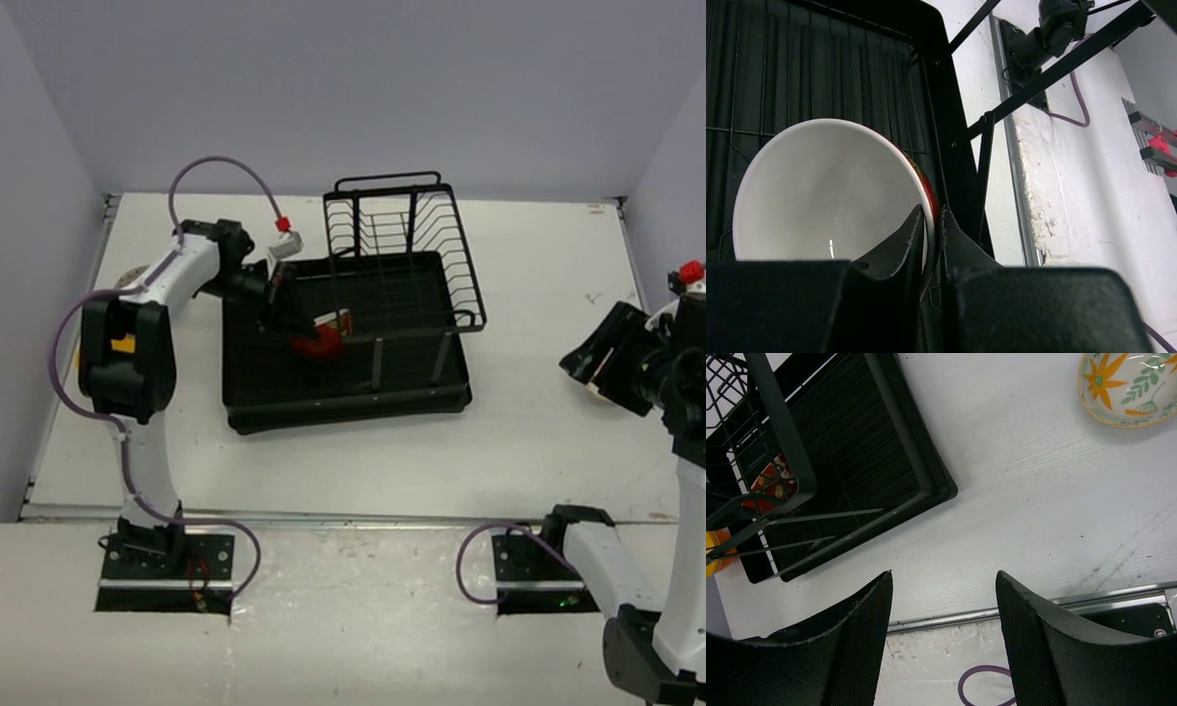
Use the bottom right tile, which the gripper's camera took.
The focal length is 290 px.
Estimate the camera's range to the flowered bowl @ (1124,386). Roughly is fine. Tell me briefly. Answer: About 344 mm from the camera.
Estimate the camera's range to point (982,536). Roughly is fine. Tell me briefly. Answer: About 449 mm from the camera.
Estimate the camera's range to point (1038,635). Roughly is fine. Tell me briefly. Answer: About 81 mm from the camera.
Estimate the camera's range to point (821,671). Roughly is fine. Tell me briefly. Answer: About 62 mm from the camera.
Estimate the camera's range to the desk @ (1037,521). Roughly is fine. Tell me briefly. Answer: About 413 mm from the camera.
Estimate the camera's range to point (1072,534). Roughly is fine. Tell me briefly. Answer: About 397 mm from the camera.
